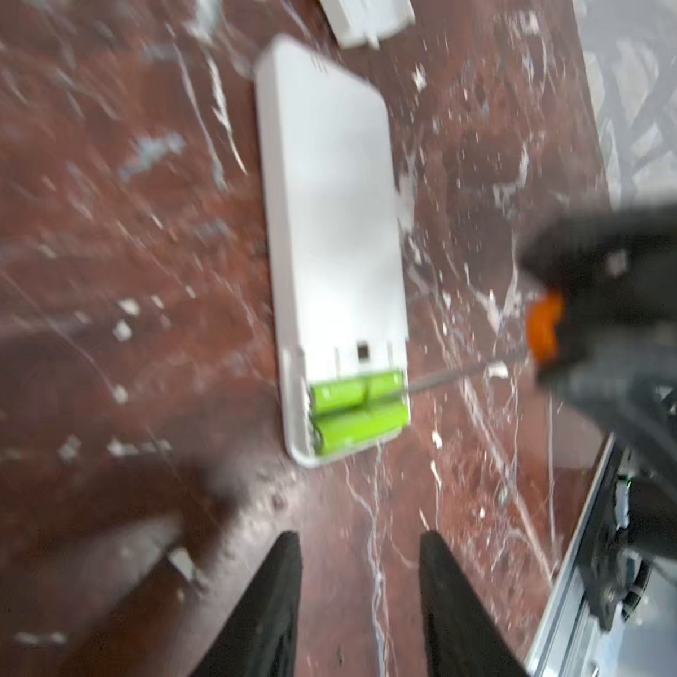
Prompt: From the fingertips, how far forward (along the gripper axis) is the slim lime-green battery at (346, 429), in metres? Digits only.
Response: 0.037

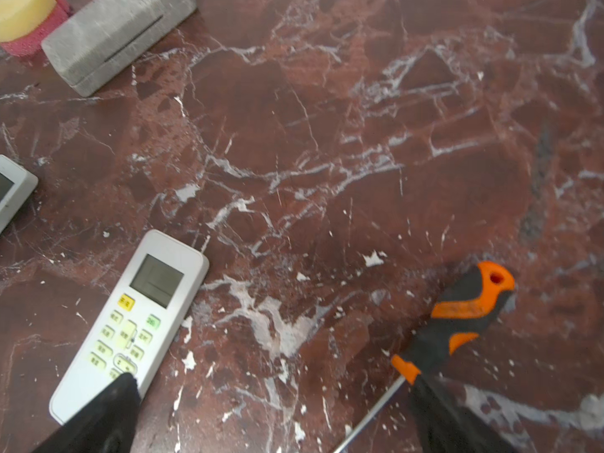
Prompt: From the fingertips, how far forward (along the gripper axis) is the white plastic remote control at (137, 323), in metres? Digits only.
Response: 0.085

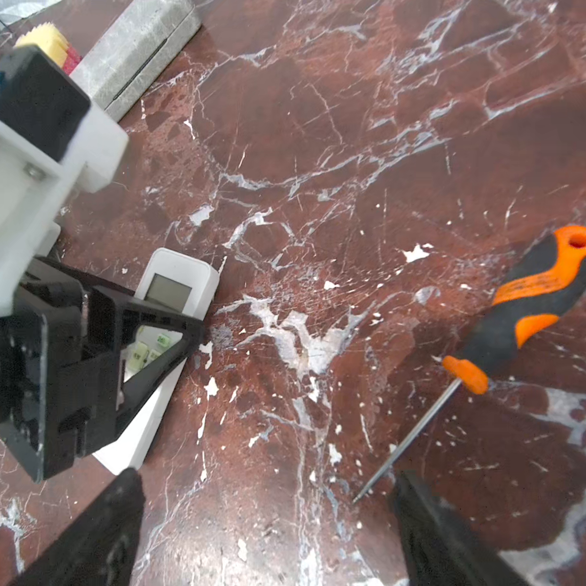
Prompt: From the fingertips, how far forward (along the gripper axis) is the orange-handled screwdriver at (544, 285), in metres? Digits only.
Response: 0.061

